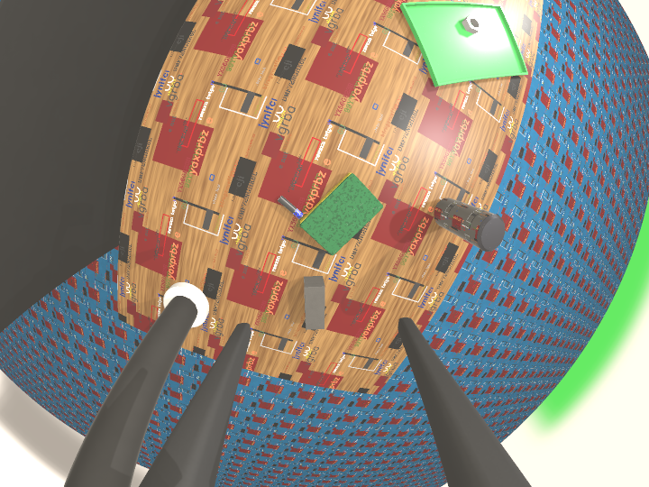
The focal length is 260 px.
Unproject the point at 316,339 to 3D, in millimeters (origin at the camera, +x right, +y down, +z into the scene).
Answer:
(-15, 188, 484)

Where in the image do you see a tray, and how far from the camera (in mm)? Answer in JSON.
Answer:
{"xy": [461, 46], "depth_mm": 322}

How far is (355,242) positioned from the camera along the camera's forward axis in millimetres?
425

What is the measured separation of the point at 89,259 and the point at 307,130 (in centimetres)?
70.1

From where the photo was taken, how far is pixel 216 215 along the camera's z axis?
15.24 inches

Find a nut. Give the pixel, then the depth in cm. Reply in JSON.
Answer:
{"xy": [474, 23], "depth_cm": 29.9}

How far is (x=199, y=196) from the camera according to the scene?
374 mm

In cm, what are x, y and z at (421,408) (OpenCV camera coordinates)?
(86.3, 147.3, 186.9)

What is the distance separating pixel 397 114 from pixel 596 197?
2566 mm

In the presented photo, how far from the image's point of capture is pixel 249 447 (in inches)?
73.76

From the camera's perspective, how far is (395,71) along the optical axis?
1.109 ft

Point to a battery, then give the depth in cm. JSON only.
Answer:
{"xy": [290, 206], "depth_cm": 38.5}

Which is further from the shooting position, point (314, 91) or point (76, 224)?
point (76, 224)

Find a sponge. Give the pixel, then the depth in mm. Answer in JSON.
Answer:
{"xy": [341, 214], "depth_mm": 382}

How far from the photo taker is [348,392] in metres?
1.66

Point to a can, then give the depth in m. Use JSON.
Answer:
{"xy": [470, 223], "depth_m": 0.315}

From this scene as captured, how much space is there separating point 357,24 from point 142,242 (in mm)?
518

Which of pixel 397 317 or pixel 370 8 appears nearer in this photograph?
pixel 370 8

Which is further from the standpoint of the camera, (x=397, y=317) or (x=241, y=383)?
(x=241, y=383)

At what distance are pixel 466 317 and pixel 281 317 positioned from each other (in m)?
1.56

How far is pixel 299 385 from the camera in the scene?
1.59 meters

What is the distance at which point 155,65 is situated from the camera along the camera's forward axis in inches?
19.33

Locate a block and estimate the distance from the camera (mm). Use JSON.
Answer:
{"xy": [314, 302], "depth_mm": 410}
